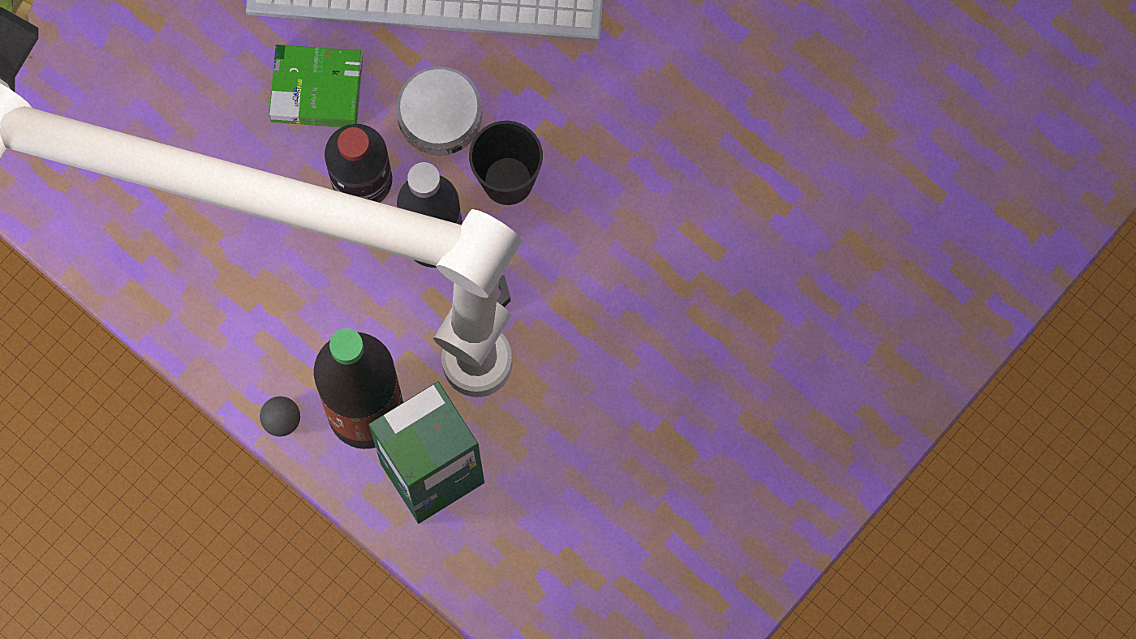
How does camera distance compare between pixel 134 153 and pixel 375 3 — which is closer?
pixel 134 153

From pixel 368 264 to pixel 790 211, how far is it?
42.4 centimetres

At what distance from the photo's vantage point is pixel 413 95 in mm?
3721

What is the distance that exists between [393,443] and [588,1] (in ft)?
1.82

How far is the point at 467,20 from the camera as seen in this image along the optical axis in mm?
3760

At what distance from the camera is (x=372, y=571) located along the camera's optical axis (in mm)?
4304

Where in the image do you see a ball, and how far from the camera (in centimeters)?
[280,416], 364.4 centimeters

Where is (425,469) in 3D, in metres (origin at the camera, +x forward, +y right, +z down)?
(3.464, -0.132, 0.140)

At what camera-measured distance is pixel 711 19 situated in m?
3.77

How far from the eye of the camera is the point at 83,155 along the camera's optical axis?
3.26 meters

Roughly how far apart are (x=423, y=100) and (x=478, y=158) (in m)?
0.09

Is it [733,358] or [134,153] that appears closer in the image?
[134,153]

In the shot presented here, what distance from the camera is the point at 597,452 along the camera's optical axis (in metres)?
3.67

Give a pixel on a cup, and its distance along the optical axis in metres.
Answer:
[506, 160], 3.737 metres

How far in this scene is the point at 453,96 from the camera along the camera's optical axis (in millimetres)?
3720

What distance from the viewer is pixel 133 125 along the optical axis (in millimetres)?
3752

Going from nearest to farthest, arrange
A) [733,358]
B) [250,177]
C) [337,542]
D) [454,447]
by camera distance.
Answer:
[250,177] < [454,447] < [733,358] < [337,542]

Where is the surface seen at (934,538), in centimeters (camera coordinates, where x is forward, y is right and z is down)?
(430.8, 42.3, 25.2)

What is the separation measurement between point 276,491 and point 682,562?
0.81 m
